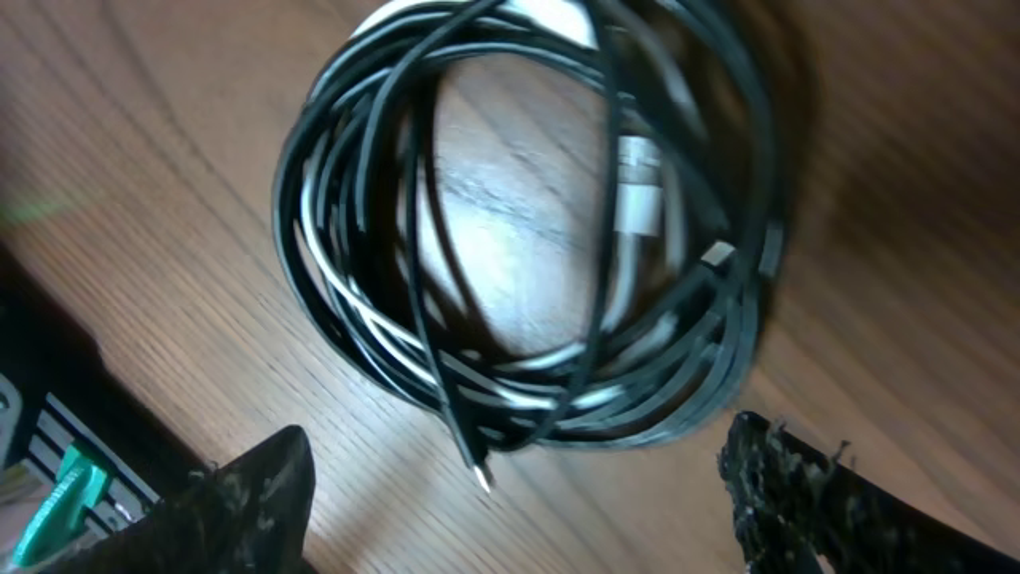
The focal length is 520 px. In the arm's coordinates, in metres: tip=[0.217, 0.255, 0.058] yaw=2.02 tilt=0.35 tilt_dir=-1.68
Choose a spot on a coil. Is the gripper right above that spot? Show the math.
Coil: at (749, 239)
Spot straight below the gripper: (573, 343)
Error right in the picture: about 0.046 m
Error up in the picture: about 0.037 m
Picture right, in the arm's axes = (cos(yaw), sin(yaw)) = (cos(2.02), sin(2.02)) = (-0.434, 0.901)
Picture up, in the arm's axes = (-sin(yaw), cos(yaw)) = (-0.901, -0.434)
Move = error right * picture right + error up * picture up = 0.046 * (-0.434, 0.901) + 0.037 * (-0.901, -0.434) = (-0.053, 0.025) m
Goal = tip + move = (0.217, 0.255) + (-0.053, 0.025) = (0.164, 0.280) m
Distance to move = sqrt((-0.053)^2 + 0.025^2) = 0.059 m
Lined up (within 0.02 m)? 0.059 >= 0.02, so no
